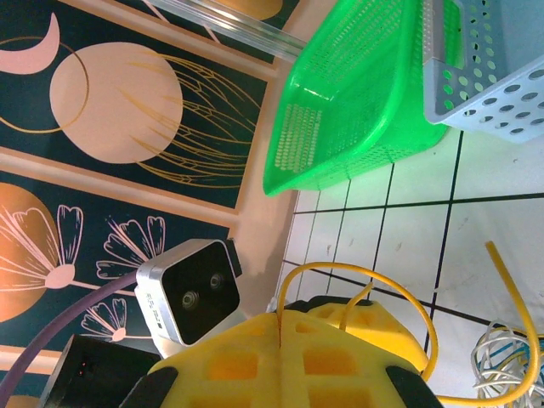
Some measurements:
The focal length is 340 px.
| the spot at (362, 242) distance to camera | 44 centimetres |
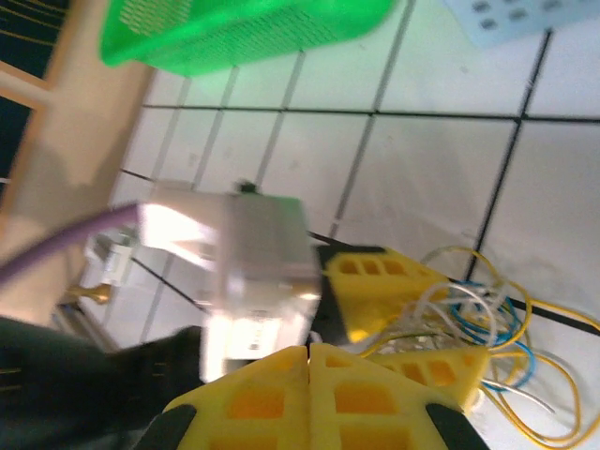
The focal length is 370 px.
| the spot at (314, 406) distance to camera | 6 centimetres |
